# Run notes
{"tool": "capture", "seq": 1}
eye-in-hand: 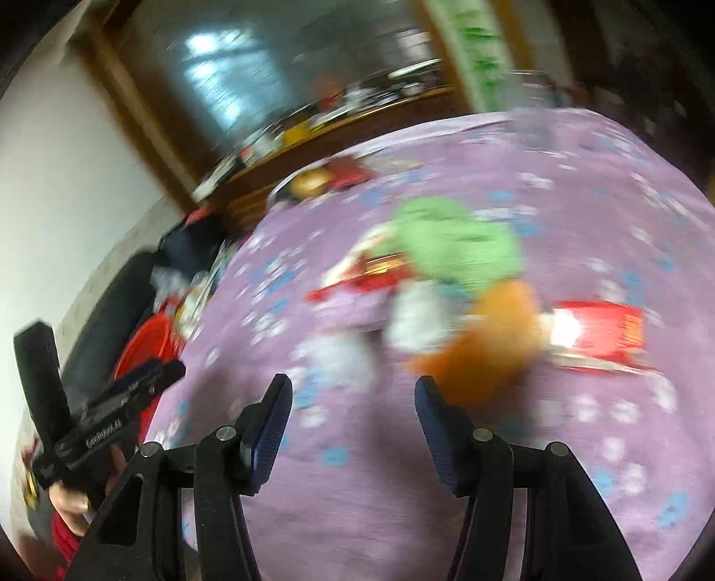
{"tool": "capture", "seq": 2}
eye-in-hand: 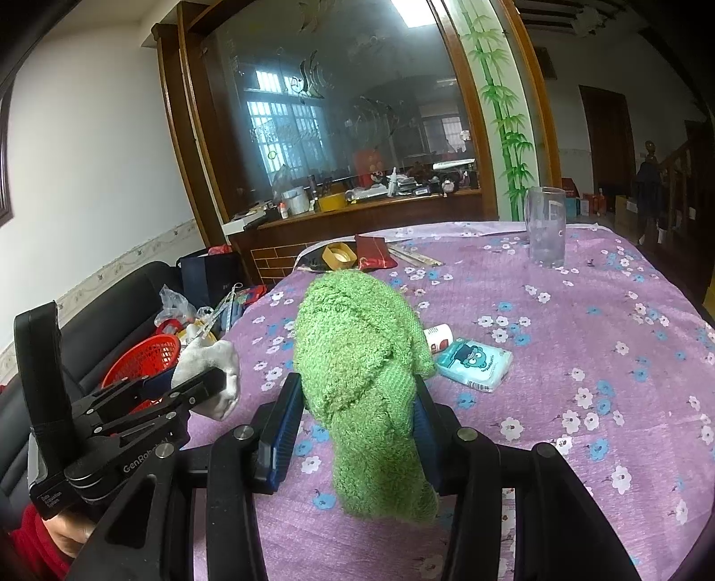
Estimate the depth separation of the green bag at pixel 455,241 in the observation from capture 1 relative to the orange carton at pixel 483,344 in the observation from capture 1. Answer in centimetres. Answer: 3.0 centimeters
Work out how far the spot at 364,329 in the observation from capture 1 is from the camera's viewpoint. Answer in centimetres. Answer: 19.7 centimeters
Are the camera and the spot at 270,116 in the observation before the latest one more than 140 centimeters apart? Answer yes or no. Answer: no
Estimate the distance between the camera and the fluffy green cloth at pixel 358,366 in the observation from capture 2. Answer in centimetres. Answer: 9.8 centimeters
